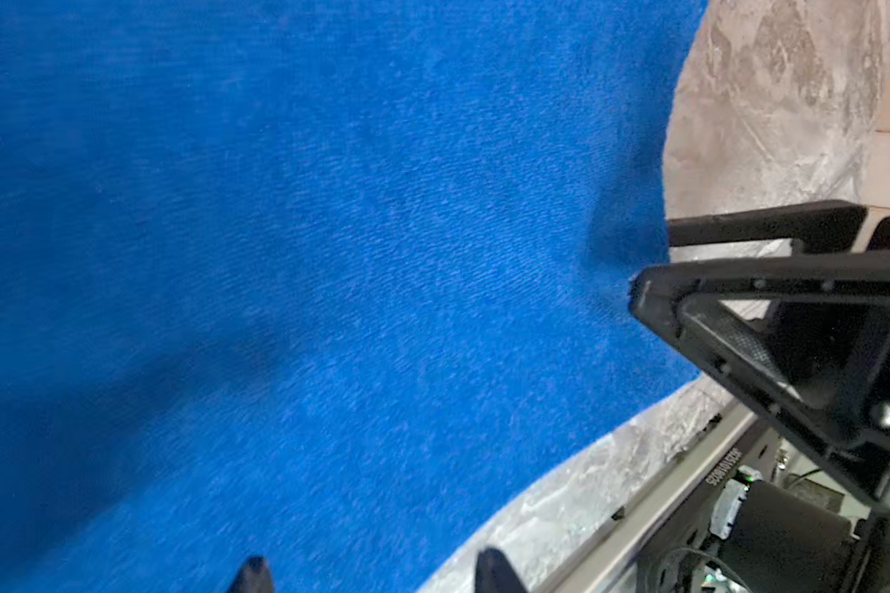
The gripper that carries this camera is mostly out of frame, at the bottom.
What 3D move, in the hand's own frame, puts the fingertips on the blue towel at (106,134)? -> 4.1 centimeters left; 6.1 centimeters up; 3.0 centimeters forward.
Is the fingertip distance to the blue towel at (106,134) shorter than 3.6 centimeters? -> No.
